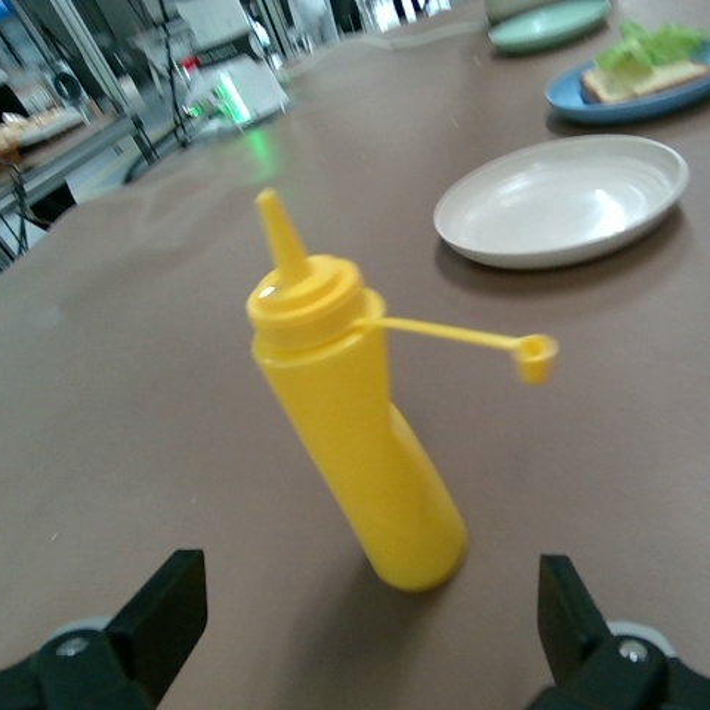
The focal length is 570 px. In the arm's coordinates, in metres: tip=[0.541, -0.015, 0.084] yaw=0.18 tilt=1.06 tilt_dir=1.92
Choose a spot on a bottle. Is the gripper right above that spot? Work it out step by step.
Bottle: at (360, 428)
Spot straight below the gripper: (458, 697)
Gap right in the picture ≈ -0.006 m
Gap up in the picture ≈ 0.048 m
Picture right, in the arm's axes = (cos(yaw), sin(yaw)) = (cos(0.18), sin(0.18)) = (0.984, 0.179)
Picture up, in the arm's axes = (-sin(yaw), cos(yaw)) = (-0.179, 0.984)
Move = gap right * picture right + gap up * picture up = -0.006 * (0.984, 0.179) + 0.048 * (-0.179, 0.984) = (-0.014, 0.046) m
Goal = tip + move = (0.541, -0.015) + (-0.014, 0.046) = (0.527, 0.031) m
Length of the move = sqrt((-0.014)^2 + 0.046^2) = 0.048 m
Lined up (within 0.02 m)? 0.048 >= 0.02, so no
